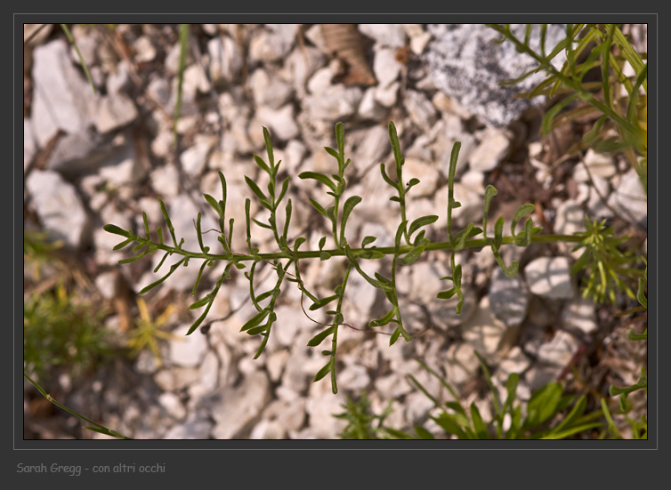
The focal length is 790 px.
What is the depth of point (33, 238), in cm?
22.3
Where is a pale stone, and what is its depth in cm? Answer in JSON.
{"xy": [59, 93], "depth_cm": 22.2}
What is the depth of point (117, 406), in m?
0.224
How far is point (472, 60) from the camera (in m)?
0.187
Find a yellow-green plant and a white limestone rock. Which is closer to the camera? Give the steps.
Yellow-green plant: at (471, 419), depth ≈ 19.1 cm
White limestone rock: at (59, 208), depth ≈ 22.4 cm
Comparison: 19.1 < 22.4
Closer: yellow-green plant
